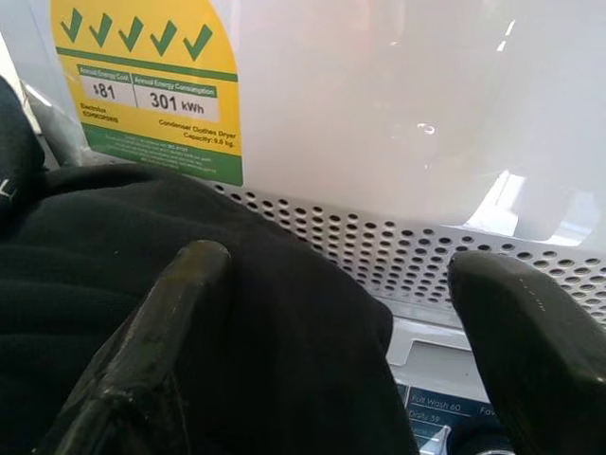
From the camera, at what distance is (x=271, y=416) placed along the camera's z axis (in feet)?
0.299

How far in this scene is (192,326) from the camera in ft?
0.222

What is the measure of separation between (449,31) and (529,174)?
0.163ft

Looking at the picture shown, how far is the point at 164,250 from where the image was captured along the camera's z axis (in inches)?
4.57

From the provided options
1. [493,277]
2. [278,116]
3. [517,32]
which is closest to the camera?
[493,277]

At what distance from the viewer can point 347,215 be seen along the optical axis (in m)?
0.149

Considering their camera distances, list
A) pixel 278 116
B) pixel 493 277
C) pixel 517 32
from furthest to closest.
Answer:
pixel 278 116
pixel 517 32
pixel 493 277

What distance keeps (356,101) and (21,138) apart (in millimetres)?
135

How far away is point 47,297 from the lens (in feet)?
0.317

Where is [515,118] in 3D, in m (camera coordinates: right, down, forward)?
(0.061, -0.032, 0.110)

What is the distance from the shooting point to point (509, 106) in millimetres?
109

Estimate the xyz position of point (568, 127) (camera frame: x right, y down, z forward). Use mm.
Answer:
(75, -29, 108)

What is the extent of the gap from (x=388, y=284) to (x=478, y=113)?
0.317ft

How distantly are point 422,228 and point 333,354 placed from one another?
2.54 inches

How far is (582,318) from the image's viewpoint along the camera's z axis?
0.206 ft

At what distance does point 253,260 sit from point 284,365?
0.104 feet

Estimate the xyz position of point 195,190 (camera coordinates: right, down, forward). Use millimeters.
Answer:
(-41, -15, 146)

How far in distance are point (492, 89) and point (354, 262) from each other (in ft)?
0.311

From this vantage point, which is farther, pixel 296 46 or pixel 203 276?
pixel 296 46

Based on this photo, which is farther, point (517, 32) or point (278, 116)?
point (278, 116)

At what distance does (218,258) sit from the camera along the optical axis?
94mm

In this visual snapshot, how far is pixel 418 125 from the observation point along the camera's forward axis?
0.387 feet
